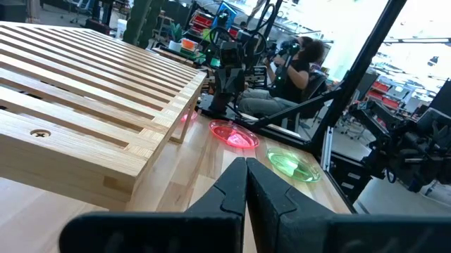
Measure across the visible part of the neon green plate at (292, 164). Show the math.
Physical size ≈ 16.8 cm
Opposite edges: (267, 152), (320, 179)
Size in the image = √((320 - 267)² + (179 - 152)²) = 59 px
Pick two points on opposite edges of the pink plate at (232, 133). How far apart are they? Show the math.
Physical size ≈ 16.6 cm
Opposite edges: (209, 123), (256, 146)
Size in the image = √((256 - 209)² + (146 - 123)²) = 52 px
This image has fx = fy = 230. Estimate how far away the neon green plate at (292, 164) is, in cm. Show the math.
Depth = focal length × physical size / size in the image = 230 × 16.8 / 59 = 65.5 cm
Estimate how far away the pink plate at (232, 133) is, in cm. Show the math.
Depth = focal length × physical size / size in the image = 230 × 16.6 / 52 = 73.4 cm
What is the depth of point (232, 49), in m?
0.57
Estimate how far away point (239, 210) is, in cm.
6.0
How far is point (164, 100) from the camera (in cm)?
25.7
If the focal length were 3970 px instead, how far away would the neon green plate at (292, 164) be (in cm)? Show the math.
Depth = focal length × physical size / size in the image = 3970 × 16.8 / 59 = 1130.4 cm
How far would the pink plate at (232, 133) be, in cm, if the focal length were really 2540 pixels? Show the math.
Depth = focal length × physical size / size in the image = 2540 × 16.6 / 52 = 810.8 cm
